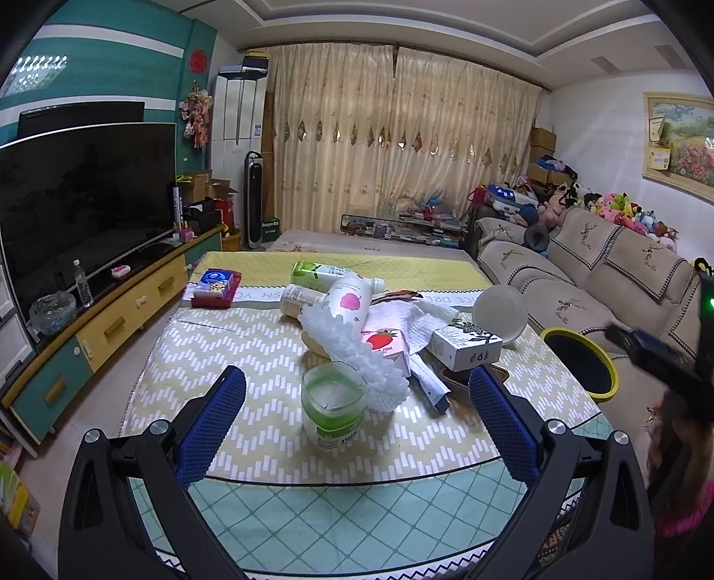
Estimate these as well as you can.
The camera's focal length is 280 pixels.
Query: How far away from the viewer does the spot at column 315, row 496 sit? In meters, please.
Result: I'd say 0.180 m.
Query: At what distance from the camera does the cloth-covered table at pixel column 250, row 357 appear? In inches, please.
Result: Depth: 12.5 in.
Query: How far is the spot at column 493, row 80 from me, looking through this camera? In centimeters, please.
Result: Close to 199.8 cm.
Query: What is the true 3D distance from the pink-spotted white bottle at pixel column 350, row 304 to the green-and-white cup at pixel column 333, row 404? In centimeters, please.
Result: Approximately 13.5 cm.
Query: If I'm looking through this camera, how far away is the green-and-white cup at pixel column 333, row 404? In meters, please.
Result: It's 0.196 m away.
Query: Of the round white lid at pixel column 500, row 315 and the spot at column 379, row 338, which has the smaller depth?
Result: The spot at column 379, row 338 is nearer the lens.
